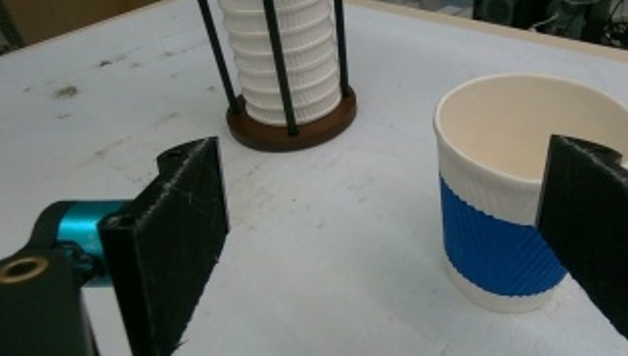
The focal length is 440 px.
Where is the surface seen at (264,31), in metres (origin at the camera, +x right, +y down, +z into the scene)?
(-0.032, -0.096, 0.291)

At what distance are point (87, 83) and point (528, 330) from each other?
1.543 feet

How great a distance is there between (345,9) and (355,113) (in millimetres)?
267

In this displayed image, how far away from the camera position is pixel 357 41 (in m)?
0.474

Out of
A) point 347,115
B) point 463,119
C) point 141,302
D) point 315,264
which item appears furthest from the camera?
point 347,115

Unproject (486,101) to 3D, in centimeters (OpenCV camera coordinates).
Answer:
(8.0, -3.6, 19.8)

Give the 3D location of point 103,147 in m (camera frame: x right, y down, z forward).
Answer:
(-0.171, -0.025, 0.371)

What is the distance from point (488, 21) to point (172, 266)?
1714 mm

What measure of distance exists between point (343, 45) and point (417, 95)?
0.267 feet

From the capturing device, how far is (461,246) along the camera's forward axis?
0.189 metres

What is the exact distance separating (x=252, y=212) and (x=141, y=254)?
213mm

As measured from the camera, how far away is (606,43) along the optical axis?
1654mm

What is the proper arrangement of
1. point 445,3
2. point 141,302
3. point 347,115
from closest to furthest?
point 141,302
point 347,115
point 445,3

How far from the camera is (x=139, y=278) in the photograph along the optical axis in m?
0.072

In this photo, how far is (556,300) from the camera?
20.2 centimetres

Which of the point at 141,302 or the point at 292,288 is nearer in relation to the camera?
the point at 141,302

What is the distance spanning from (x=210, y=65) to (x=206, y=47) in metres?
0.055

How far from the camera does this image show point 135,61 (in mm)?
510

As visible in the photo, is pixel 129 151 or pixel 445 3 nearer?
pixel 129 151

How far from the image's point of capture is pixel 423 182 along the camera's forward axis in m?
0.282

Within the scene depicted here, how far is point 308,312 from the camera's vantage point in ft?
0.717

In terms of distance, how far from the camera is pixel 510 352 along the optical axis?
0.186 m

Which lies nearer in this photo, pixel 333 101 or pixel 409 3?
pixel 333 101
